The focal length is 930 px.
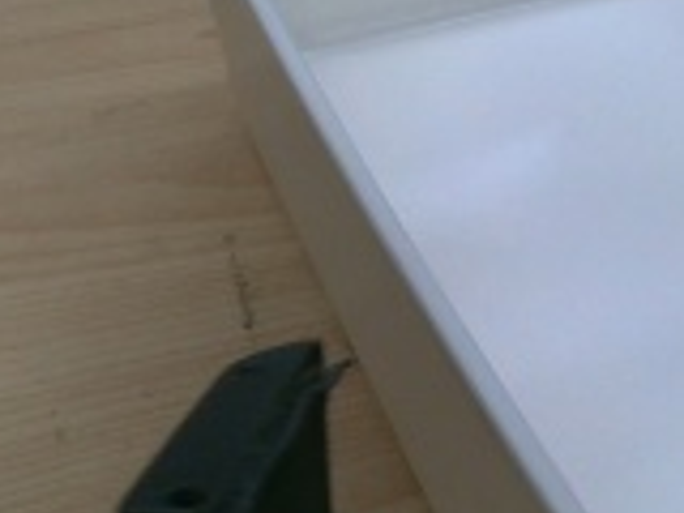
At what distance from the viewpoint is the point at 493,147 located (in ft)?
0.802

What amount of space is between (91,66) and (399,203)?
10.0 cm

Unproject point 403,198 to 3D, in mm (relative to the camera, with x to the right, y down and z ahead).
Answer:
(16, -14, 235)

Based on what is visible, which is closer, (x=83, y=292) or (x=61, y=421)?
(x=61, y=421)

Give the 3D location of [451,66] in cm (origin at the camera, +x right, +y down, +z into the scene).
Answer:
(3.2, -5.3, 26.6)

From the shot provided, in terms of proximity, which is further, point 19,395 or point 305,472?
point 19,395

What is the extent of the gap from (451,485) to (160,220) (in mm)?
124

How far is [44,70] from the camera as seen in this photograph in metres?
0.275

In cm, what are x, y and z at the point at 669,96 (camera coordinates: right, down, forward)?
(9.2, -4.5, 25.4)

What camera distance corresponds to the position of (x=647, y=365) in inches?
7.81

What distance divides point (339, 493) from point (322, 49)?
0.455 feet

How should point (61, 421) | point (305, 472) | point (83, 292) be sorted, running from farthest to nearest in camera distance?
point (83, 292) > point (61, 421) > point (305, 472)

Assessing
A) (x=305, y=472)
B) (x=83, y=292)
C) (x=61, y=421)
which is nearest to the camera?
(x=305, y=472)

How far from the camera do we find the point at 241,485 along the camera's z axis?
0.240 ft

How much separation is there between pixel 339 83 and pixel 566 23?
71 millimetres

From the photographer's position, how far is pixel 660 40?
26.9 cm

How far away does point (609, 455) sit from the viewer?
18.5cm

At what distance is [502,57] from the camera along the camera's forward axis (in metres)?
0.268

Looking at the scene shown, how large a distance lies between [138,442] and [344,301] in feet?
0.173

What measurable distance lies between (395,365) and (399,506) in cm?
4.8

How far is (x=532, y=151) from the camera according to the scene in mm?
243

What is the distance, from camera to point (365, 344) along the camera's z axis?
176mm
